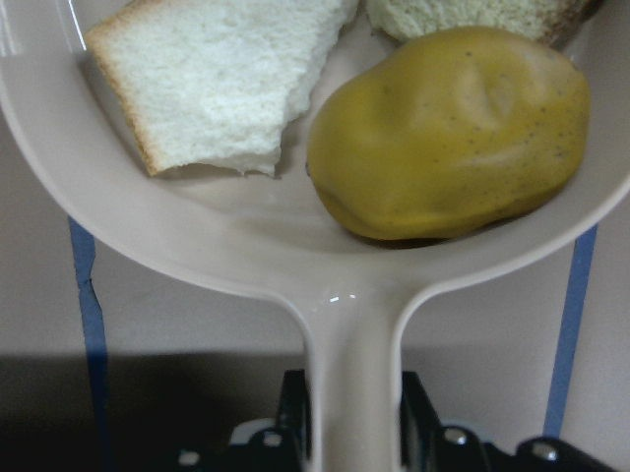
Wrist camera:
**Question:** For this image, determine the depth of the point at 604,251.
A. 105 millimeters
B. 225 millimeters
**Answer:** B

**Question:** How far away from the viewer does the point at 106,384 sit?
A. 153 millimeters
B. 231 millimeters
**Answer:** B

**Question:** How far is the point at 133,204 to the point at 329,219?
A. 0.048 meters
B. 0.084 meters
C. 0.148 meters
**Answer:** B

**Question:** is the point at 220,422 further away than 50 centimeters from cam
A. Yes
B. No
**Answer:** B

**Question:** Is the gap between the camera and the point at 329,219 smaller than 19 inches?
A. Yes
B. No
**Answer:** A

